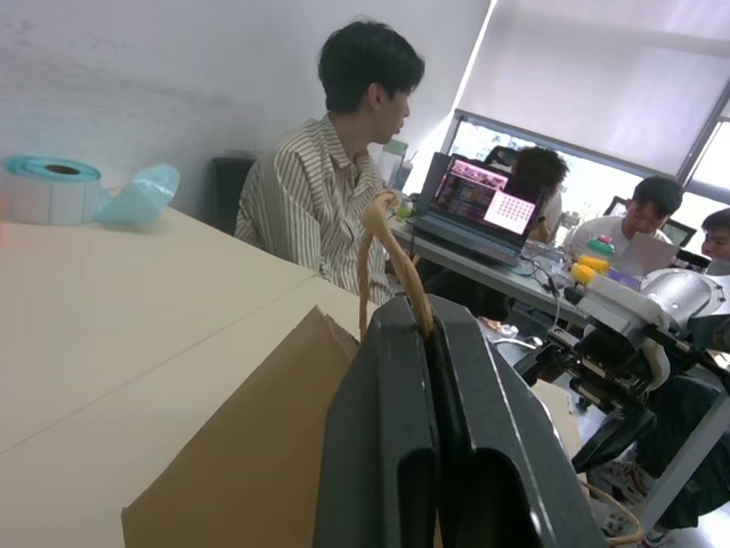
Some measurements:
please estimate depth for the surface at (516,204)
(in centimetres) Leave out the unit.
126.2
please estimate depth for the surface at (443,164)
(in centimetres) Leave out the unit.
131.8
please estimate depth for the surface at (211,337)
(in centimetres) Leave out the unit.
52.9
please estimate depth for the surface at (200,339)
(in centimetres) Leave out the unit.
51.8
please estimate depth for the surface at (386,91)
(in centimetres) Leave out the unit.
91.7
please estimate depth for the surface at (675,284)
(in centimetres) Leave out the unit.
38.1
